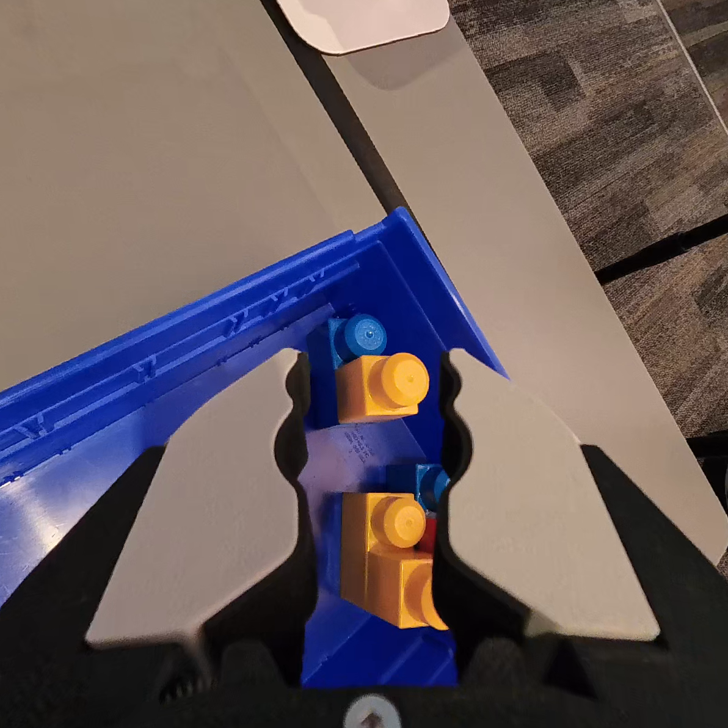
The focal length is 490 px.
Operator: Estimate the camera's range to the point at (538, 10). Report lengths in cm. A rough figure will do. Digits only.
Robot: 174
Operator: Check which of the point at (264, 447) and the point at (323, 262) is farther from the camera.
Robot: point at (323, 262)
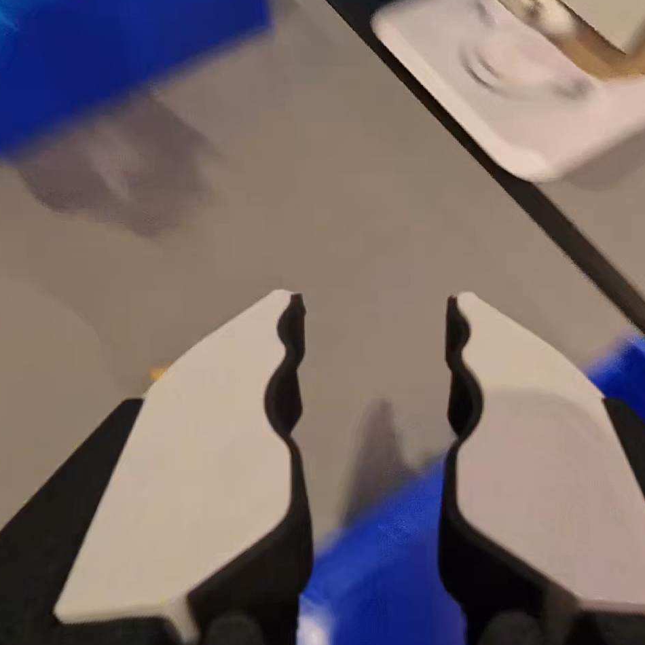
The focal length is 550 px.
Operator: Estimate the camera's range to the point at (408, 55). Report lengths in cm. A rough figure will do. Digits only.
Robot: 48
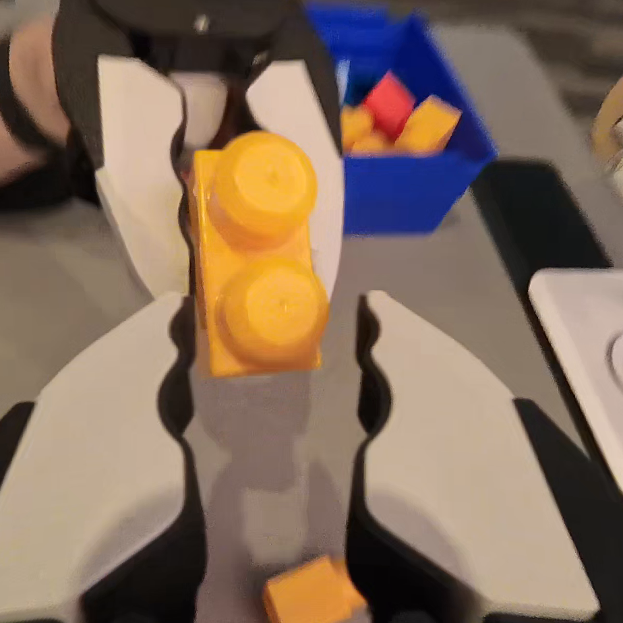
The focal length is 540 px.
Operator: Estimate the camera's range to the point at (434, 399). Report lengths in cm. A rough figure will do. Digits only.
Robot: 9
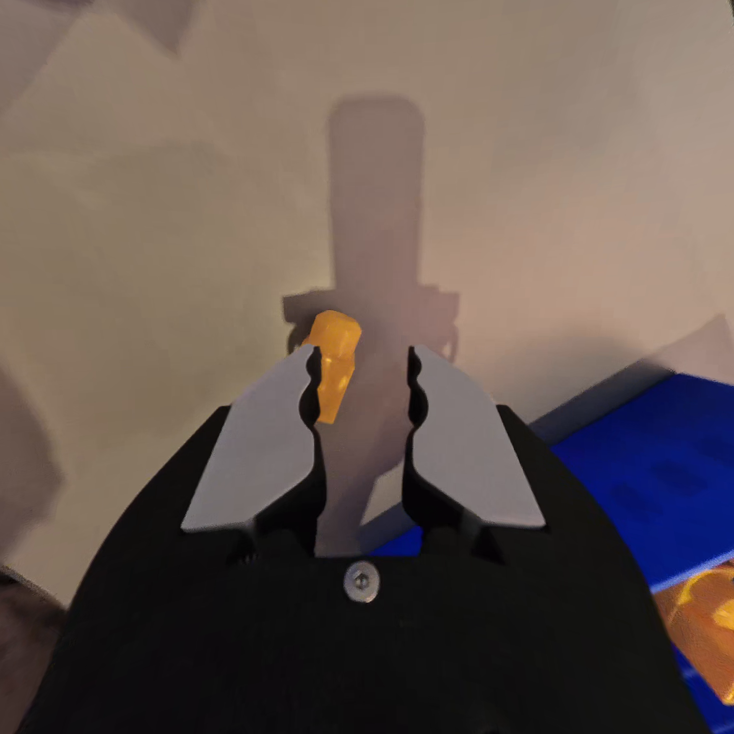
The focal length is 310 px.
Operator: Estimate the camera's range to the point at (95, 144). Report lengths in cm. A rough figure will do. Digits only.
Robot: 16
